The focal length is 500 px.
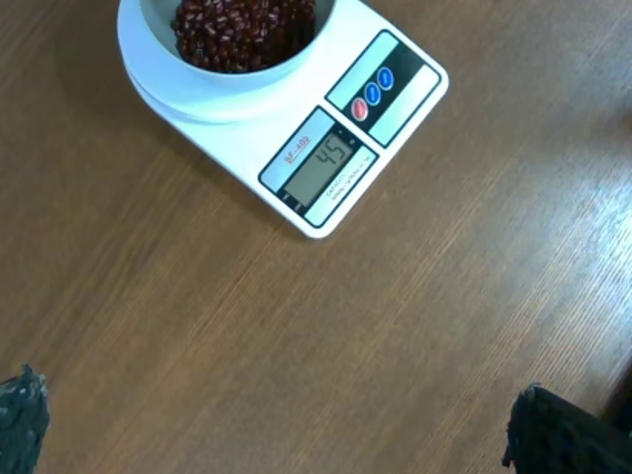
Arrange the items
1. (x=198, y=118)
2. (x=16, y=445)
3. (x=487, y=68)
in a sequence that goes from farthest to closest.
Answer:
(x=487, y=68) > (x=198, y=118) > (x=16, y=445)

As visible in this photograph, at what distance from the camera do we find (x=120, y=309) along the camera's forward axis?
0.343 meters

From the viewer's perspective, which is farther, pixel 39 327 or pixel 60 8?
pixel 60 8

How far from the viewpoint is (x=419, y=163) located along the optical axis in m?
0.363

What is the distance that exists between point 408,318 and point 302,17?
0.214 meters

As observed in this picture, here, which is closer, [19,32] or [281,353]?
[281,353]

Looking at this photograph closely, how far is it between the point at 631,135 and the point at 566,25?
0.095m

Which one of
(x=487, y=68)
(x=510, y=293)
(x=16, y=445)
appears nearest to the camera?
(x=16, y=445)

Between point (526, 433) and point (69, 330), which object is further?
point (69, 330)

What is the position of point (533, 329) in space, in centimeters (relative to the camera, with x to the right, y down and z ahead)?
(14.8, 6.3, 34.9)

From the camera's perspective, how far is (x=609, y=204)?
1.191 feet

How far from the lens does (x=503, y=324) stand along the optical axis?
349 millimetres

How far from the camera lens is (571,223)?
36.0cm

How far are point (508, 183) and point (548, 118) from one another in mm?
58

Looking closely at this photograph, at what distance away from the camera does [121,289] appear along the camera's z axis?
0.345 meters

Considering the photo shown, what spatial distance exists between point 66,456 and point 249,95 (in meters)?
0.272

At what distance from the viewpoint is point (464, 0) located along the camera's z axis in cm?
38.2

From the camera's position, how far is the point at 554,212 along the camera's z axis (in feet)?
1.185

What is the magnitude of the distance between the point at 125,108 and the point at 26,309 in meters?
0.162

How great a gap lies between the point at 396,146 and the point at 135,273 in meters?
0.204

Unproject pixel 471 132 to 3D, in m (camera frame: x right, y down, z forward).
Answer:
(0.112, -0.076, 0.368)

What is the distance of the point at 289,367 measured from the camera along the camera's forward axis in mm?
341

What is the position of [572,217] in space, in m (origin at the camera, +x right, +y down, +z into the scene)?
(0.181, -0.014, 0.361)
